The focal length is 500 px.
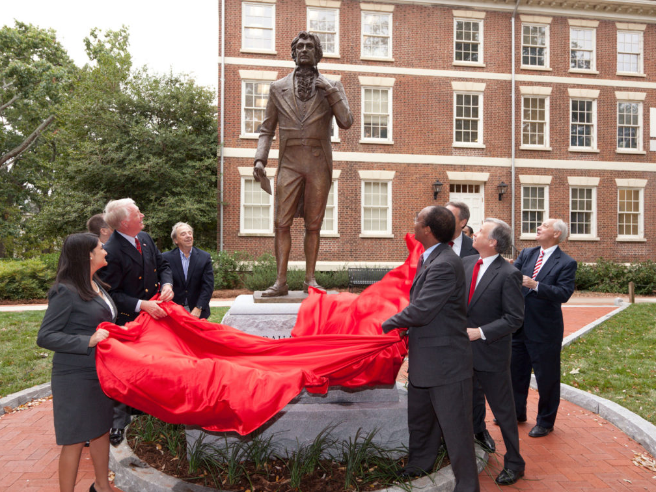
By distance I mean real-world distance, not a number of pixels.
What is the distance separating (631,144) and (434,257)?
2378 centimetres

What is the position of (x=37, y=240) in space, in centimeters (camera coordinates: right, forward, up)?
(-1497, 2575, 28)

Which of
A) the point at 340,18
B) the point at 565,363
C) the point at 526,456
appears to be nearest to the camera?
the point at 526,456

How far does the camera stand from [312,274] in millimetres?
5931

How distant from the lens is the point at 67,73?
26.3 m

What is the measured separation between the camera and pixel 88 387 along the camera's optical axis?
348 cm

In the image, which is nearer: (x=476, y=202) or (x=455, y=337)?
(x=455, y=337)

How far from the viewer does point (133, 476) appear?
4.04 metres

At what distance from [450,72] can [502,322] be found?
760 inches

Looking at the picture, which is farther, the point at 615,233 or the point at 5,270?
the point at 615,233

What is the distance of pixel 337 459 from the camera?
4269 mm

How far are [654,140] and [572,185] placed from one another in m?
4.78

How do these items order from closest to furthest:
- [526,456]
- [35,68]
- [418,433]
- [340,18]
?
1. [418,433]
2. [526,456]
3. [340,18]
4. [35,68]

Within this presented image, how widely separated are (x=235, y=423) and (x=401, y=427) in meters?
1.81

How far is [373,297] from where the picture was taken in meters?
4.51

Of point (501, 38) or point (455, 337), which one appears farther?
point (501, 38)

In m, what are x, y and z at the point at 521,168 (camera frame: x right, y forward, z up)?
(8.40, 21.74, 3.34)

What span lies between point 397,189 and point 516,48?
8.34 metres

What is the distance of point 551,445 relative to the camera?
514cm

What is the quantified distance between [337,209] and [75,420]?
679 inches

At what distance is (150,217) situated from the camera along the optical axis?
62.5ft

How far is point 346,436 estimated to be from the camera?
174 inches

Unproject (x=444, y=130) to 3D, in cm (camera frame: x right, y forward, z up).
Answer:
(491, 2118, 488)
